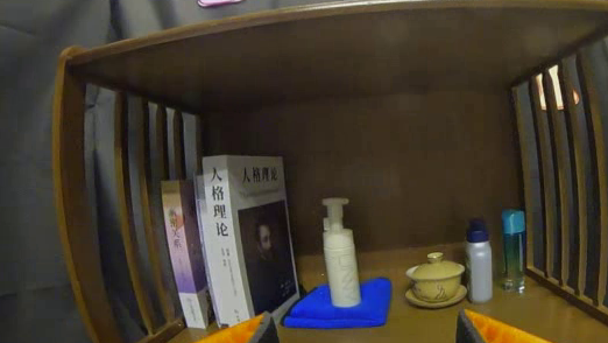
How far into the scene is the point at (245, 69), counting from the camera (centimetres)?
approx. 39.9 cm
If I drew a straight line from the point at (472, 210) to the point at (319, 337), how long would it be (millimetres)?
approx. 343 mm
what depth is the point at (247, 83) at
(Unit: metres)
approx. 0.462 m
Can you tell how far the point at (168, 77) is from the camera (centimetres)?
approx. 40.2 cm
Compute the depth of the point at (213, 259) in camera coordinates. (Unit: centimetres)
approx. 44.7 cm
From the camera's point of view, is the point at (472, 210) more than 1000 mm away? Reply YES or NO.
NO
